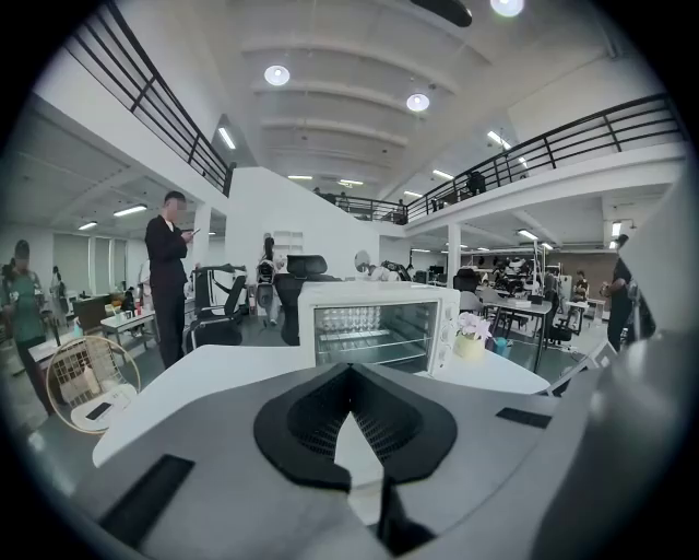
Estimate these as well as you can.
the spot at pixel x=447, y=225 depth from viewpoint (cm) = 419
the oven @ x=371, y=327 depth from viewpoint (cm) = 63
the spot at pixel x=265, y=172 depth from viewpoint (cm) = 358
